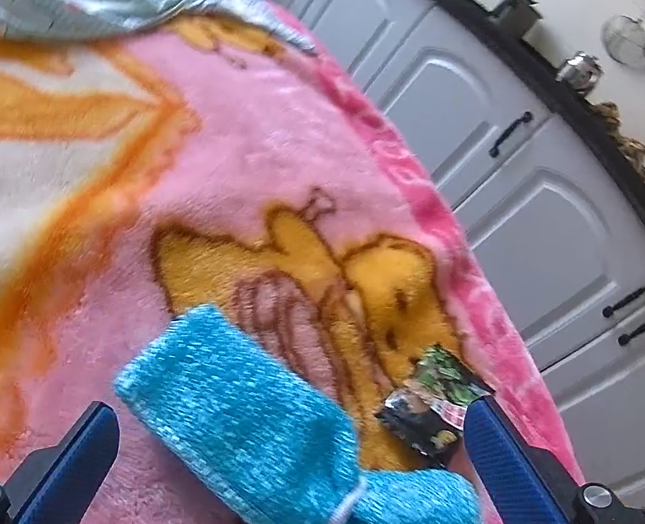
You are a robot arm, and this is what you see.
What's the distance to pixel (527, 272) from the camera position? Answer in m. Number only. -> 0.799
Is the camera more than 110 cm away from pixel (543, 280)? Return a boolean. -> False
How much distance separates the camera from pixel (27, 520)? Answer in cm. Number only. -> 5.4
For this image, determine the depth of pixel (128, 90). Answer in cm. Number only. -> 25.0
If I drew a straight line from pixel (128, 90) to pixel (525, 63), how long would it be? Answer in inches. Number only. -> 30.7
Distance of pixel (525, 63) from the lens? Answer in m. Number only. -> 0.728
